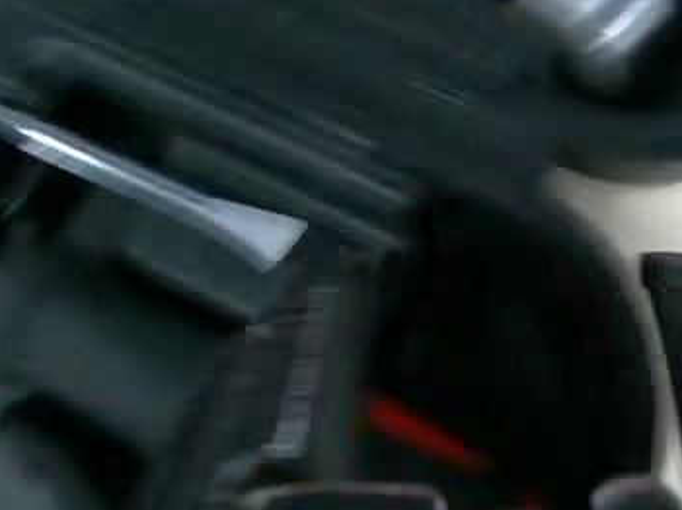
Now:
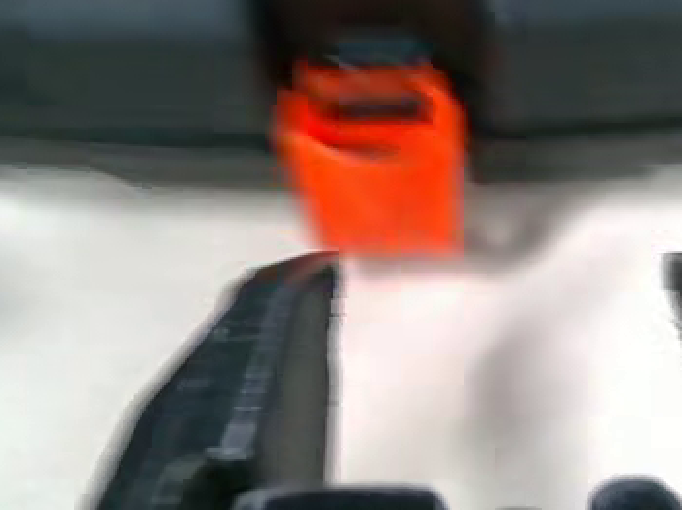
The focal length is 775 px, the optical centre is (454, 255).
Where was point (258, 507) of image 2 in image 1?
on the gripper
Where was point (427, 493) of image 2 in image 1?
on the gripper
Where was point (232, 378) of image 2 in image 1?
on the gripper
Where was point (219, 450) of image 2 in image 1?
on the gripper
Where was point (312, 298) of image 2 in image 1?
on the gripper
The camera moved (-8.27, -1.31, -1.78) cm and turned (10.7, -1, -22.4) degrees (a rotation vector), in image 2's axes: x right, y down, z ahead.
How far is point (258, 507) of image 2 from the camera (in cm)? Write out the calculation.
Same point in image 1: it moves with the camera, so can't triangulate
Depth ≈ 5.8 cm
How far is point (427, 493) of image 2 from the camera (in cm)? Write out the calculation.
Same point in image 1: it moves with the camera, so can't triangulate
Depth ≈ 6.0 cm
